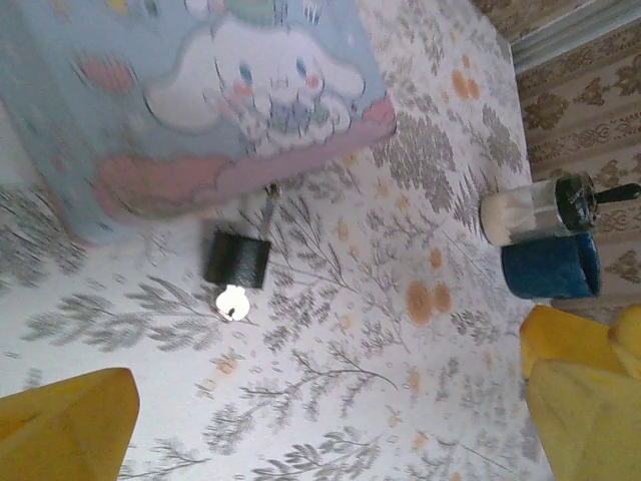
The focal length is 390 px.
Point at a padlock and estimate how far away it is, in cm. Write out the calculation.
Pixel: (238, 259)
Endpoints: (212, 244), (268, 255)
Size in the image = √((268 − 212)² + (255 − 244)²) = 57 px
Actual size ≈ 3.1 cm
Distance = focal length × actual size / size in the image = 390 × 3.1 / 57 = 21.2 cm
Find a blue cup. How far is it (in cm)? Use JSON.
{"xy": [551, 266], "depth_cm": 43.9}
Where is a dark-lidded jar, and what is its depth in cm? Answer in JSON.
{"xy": [526, 210], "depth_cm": 42.7}
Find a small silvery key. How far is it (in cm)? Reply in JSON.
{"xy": [231, 302], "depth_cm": 22.2}
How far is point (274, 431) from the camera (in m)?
0.227
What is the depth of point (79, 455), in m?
0.074
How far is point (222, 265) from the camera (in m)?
0.207
